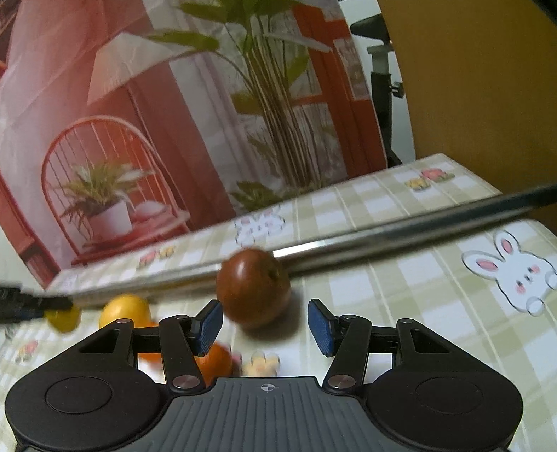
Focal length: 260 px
Input: Give me the range from the camera to the small orange at x=215, y=363. Use cm. Roughly is fine. Say it as you would aloud.
Output: Sixteen centimetres
Input: Depth estimate for the lemon at x=125, y=312, please. Use cm. Roughly is fine. Say it as you would aloud.
Output: Twenty-two centimetres
Input: How far off is the red-brown fruit at x=254, y=287 from whoever took this picture in cm? Roughly is fine. Say it as you would aloud.
Output: Nineteen centimetres
